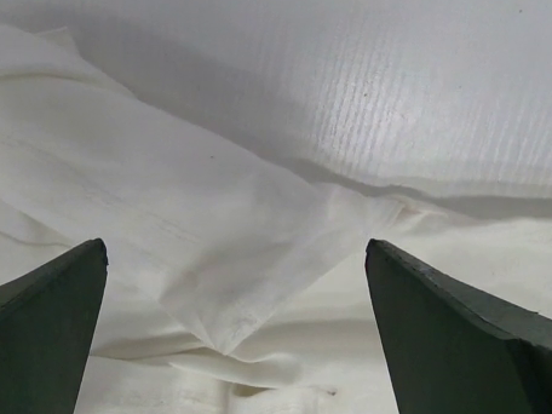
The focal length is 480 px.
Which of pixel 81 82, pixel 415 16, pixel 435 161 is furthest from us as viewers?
pixel 435 161

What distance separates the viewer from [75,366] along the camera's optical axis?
11.8 centimetres

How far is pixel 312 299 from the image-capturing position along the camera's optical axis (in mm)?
224

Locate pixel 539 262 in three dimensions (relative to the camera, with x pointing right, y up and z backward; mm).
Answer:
(122, -25, -229)

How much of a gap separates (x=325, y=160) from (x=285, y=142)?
19 millimetres

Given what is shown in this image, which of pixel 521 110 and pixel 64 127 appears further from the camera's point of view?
pixel 521 110

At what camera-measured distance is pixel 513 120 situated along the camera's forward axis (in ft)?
0.671

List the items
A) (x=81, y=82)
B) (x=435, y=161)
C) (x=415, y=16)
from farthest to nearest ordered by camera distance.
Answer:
(x=435, y=161) → (x=415, y=16) → (x=81, y=82)

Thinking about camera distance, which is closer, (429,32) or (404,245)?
(429,32)

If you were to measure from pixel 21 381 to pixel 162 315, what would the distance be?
0.127 meters

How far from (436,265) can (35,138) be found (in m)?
0.179

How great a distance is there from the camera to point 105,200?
18.1 cm

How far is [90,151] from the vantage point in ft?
0.559

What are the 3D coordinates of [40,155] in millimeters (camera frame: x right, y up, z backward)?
(-88, 19, -170)

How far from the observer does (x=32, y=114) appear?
0.536ft

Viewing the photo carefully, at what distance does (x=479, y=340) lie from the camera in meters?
0.083

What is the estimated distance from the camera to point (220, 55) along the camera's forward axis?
0.596 ft

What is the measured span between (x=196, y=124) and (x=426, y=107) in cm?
9.4

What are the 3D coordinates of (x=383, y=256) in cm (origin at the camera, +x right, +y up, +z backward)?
(3.0, -1.4, -13.7)

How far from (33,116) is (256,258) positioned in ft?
0.323

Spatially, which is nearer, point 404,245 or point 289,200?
point 289,200

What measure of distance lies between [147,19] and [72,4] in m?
0.028

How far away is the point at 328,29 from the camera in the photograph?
183 mm
